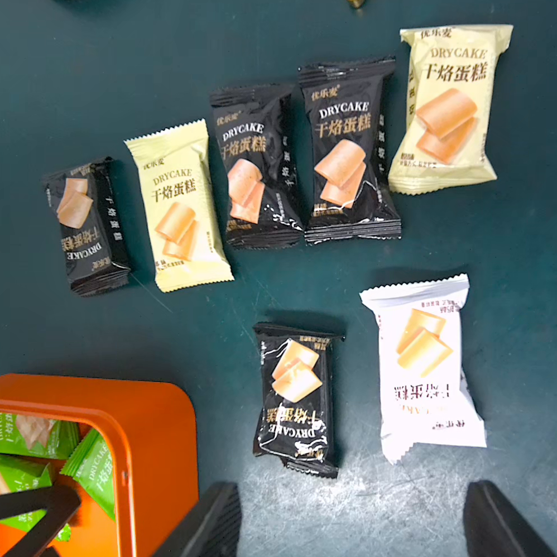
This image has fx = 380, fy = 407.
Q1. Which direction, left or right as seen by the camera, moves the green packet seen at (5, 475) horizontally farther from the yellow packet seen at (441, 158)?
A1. left

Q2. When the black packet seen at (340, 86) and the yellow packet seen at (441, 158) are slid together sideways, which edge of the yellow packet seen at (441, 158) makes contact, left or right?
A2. left

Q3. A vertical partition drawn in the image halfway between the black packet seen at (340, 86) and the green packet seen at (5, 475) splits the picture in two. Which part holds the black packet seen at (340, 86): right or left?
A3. right

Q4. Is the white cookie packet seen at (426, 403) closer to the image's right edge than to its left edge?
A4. yes

